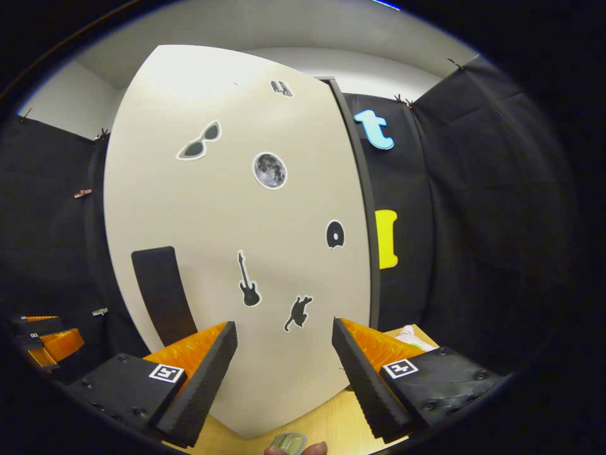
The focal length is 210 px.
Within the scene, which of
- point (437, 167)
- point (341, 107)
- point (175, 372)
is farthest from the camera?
point (437, 167)

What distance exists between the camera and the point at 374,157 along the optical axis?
876 mm

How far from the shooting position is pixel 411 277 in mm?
919

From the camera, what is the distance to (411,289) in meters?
0.922

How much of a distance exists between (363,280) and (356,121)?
89.3 cm

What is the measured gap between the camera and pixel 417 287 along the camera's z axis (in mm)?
928

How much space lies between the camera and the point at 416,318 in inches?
36.95

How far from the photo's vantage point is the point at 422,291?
935mm

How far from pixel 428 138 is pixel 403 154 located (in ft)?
0.724

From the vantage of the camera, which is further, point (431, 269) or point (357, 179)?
point (431, 269)

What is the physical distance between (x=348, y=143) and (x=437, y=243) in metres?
0.890

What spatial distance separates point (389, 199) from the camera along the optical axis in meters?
0.890

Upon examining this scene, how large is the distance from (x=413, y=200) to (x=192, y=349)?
1.067 meters

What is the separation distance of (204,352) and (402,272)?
1011 mm

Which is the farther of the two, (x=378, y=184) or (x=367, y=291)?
(x=378, y=184)

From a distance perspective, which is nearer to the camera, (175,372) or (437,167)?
(175,372)

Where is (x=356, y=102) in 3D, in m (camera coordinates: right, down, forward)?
(0.312, -0.762, 0.866)

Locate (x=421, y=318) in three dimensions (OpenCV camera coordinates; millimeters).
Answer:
(735, 600, 948)

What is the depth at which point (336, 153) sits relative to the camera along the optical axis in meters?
0.298

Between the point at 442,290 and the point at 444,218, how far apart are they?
0.417 meters

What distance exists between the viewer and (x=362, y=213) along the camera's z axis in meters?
0.332

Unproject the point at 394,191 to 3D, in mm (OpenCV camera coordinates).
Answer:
(444, -198, 894)

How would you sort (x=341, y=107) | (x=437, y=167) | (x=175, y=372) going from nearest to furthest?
1. (x=175, y=372)
2. (x=341, y=107)
3. (x=437, y=167)
